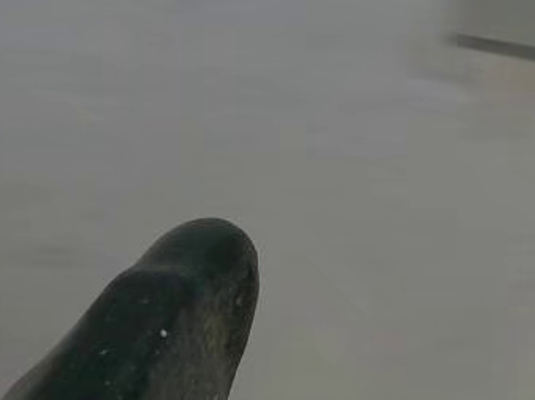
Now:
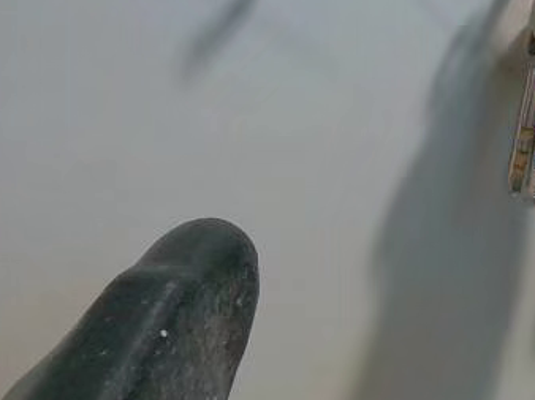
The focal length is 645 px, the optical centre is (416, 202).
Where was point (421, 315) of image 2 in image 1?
out of view
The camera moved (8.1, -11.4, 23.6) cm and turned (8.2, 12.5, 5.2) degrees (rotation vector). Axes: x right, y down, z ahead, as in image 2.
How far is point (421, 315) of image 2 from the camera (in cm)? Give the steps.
Same point in image 1: out of view, so can't triangulate
Depth by eye ≈ 20.2 cm
